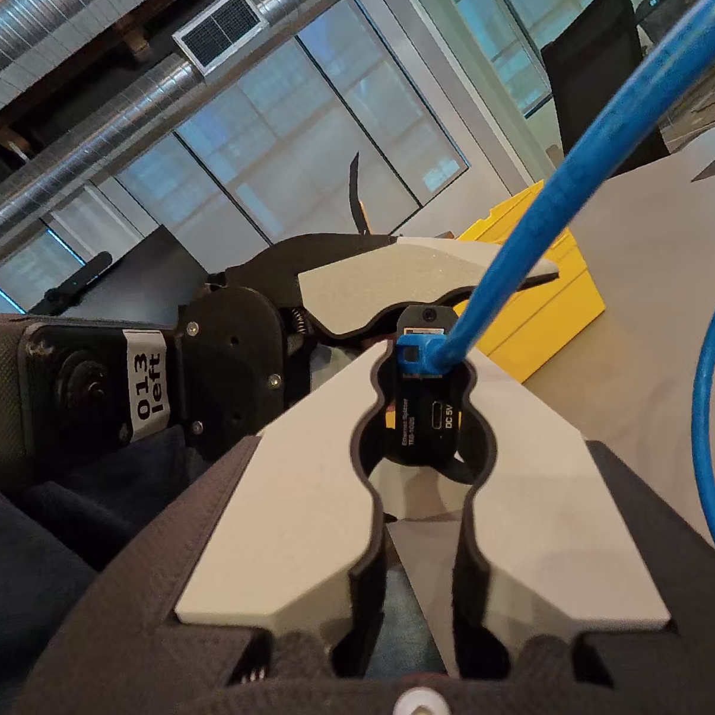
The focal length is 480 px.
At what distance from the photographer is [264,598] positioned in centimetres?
6.5

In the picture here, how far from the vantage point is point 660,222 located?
56.8 cm

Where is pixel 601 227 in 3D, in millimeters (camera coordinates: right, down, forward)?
(384, -195, 712)

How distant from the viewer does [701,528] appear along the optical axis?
0.689ft

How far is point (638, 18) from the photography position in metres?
4.433

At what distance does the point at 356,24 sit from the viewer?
17.171ft

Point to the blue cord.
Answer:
(621,112)

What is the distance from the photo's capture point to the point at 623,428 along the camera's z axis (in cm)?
31.2

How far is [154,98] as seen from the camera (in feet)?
14.378

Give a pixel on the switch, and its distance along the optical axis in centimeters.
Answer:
[430, 414], 15.4 centimeters

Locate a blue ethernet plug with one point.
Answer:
[418, 356]

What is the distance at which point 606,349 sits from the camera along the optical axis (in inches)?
16.31

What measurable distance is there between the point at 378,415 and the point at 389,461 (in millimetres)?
72

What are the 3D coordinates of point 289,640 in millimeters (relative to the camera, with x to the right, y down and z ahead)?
(-8, 36, 59)

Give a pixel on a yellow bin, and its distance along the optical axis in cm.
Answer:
[540,310], 46.3 cm

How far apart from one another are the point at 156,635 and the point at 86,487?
354 mm
